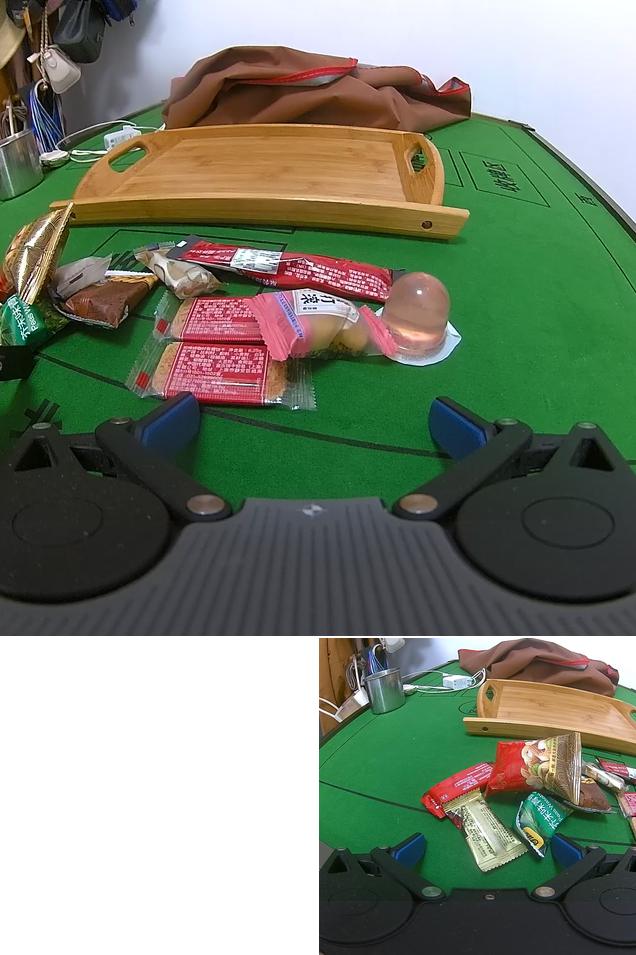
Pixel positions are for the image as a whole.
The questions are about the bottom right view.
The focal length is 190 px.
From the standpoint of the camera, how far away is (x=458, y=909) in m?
0.053

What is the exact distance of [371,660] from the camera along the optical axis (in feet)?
1.881

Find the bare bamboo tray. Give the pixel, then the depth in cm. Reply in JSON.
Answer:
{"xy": [555, 703], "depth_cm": 34.4}

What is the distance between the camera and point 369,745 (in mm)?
279

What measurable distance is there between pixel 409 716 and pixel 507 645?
322 mm

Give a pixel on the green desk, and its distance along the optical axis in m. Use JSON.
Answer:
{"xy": [373, 780], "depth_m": 0.219}

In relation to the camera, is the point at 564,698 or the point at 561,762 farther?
the point at 564,698

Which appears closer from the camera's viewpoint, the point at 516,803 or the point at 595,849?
the point at 595,849

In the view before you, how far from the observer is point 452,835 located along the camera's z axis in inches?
6.44

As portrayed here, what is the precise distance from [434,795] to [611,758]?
25.0 centimetres

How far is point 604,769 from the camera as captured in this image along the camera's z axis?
19.1cm

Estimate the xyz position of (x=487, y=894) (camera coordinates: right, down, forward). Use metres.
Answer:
(0.003, 0.034, 0.061)

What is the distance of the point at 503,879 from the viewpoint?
13.6 centimetres

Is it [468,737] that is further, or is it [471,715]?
[471,715]

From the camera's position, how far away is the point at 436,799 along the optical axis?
175 mm

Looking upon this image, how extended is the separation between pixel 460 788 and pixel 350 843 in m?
0.126

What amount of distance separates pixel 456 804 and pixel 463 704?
27.6cm

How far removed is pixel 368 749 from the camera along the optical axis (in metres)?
0.270

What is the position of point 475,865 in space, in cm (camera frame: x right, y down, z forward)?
(-0.2, 5.4, 14.5)
